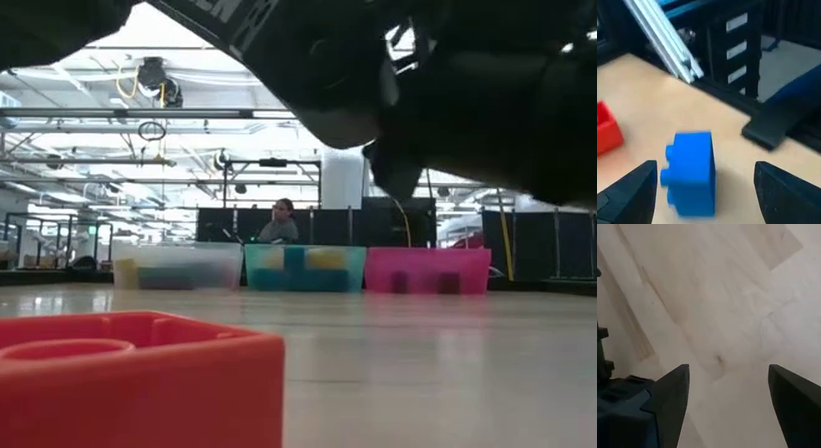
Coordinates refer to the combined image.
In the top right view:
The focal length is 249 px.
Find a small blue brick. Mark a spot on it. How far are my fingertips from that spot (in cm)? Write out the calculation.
Where the fingertips would meet: pixel (707, 175), depth: about 11.0 cm
Small blue brick: pixel (690, 173), depth: about 11.1 cm
Ahead = object depth - fingertip depth = 11.1 - 11.0 = 0.1 cm
Right of the fingertips: about -0.7 cm
Down from the fingertips: about 0.0 cm
Straight-line distance = sqrt(ahead^2 + right^2 + down^2) = sqrt(0.1^2 + (-0.7)^2 + 0.0^2) = 0.7 cm
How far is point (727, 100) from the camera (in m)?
0.196
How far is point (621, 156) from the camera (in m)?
0.168
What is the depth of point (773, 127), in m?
0.157
